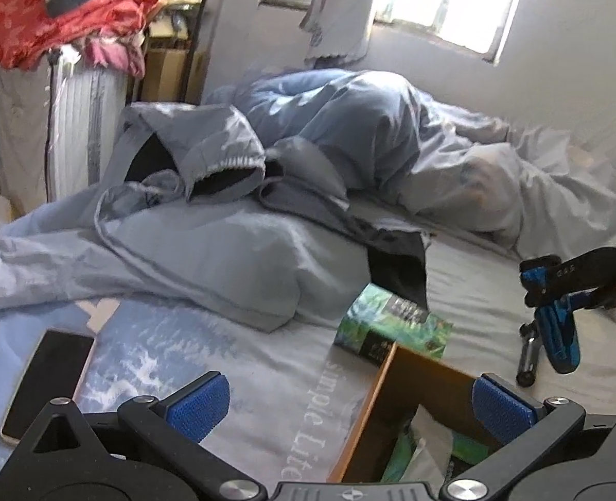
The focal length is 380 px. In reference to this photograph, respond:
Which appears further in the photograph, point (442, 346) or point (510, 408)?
point (442, 346)

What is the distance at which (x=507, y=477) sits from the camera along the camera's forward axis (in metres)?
0.06

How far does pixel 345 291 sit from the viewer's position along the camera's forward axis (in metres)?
0.51

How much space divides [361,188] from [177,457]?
33.42 inches

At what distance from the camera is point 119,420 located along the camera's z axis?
0.08m

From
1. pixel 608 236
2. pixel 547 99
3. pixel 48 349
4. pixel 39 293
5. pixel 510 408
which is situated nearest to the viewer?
pixel 510 408

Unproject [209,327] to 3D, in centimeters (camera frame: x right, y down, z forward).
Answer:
(-11.8, 8.9, 44.2)

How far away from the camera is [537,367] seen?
46.8 centimetres

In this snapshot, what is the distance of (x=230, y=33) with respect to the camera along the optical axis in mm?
1301

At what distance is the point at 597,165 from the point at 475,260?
56.1cm

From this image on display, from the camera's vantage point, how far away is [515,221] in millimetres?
824

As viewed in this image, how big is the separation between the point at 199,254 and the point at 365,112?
1.473ft

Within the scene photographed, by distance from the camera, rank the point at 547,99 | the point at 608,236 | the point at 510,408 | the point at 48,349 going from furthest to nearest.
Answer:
the point at 547,99 > the point at 608,236 > the point at 48,349 > the point at 510,408

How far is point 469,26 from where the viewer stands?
3.727 ft

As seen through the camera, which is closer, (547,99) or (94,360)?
(94,360)

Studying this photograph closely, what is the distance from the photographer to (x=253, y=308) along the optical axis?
1.544ft

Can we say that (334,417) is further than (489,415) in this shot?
Yes

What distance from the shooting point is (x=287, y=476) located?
0.29 metres

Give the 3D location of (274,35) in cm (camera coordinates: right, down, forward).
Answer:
(-14.5, -78.8, 125.2)

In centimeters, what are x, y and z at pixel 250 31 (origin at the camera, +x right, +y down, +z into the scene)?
(-23.9, -82.5, 127.7)

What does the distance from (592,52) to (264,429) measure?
4.829ft

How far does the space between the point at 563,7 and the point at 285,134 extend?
107.5cm

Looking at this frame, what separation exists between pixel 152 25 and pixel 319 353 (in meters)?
1.17
